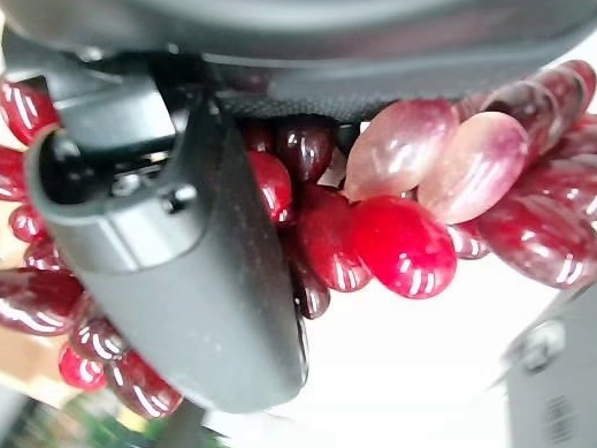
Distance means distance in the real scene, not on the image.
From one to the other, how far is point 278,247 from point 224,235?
0.022 metres

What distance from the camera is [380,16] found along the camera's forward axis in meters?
0.044

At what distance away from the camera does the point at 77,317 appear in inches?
3.68

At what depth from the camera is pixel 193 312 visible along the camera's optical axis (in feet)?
0.201

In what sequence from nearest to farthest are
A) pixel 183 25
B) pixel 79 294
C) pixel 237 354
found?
pixel 183 25
pixel 237 354
pixel 79 294

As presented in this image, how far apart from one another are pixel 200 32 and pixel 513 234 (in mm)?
79

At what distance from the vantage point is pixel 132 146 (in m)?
0.055

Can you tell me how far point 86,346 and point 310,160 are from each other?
0.247ft

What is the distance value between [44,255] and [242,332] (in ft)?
0.244

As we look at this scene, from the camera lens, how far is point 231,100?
70 millimetres

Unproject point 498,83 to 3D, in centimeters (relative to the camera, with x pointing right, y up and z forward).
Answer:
(3.5, 2.5, 6.2)

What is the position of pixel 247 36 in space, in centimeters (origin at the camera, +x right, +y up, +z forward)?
(-0.7, 2.5, 4.6)

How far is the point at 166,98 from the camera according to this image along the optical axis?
53 millimetres

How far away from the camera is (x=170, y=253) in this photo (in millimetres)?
53

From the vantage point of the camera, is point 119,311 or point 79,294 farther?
point 79,294

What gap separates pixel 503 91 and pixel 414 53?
0.053 m

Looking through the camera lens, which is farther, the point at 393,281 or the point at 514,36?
the point at 393,281

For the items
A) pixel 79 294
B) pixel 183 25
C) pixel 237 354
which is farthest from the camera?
pixel 79 294

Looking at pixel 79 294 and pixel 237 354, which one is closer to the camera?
pixel 237 354

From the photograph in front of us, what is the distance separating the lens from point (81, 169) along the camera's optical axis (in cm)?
5.6

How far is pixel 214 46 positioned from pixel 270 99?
20 millimetres

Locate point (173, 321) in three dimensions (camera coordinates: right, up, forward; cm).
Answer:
(-2.3, -1.7, 6.1)

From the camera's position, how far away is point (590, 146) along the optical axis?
9.5cm
